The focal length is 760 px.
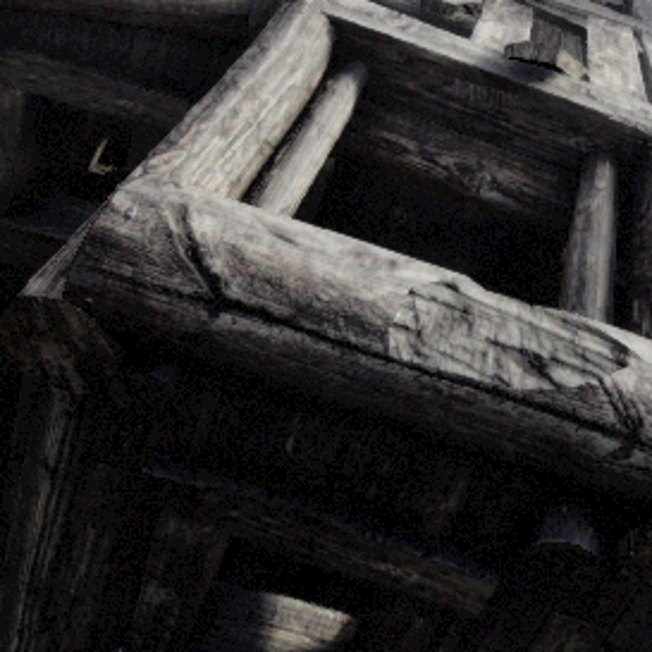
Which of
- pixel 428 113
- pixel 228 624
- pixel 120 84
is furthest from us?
pixel 120 84

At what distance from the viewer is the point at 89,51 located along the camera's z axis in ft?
15.2

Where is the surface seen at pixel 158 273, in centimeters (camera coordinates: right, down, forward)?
(-51, -19, 252)

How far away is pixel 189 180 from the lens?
3.05m

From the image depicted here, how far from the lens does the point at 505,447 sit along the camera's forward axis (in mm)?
2486

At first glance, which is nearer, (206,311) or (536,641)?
(206,311)

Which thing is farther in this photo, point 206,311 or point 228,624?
point 228,624

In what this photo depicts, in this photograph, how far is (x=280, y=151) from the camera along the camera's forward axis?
354 centimetres

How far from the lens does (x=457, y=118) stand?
13.5 feet

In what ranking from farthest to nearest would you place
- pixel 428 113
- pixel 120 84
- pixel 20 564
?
pixel 120 84
pixel 428 113
pixel 20 564

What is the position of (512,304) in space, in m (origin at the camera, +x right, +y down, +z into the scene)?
(0.66, -0.08, 2.63)

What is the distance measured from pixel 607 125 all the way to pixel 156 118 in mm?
2684

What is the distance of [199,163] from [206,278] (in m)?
0.81

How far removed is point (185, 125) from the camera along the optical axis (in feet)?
10.7

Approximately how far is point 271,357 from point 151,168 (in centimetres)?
104

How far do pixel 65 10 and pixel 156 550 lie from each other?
121 inches

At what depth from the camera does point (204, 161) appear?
3132 millimetres

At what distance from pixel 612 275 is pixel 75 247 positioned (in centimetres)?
225

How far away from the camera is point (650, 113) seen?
3.97m

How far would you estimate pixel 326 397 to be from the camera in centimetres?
255

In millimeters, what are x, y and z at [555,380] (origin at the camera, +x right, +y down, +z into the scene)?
(727, 164, 2396)

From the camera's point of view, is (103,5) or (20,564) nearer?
(20,564)

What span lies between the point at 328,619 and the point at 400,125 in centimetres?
253
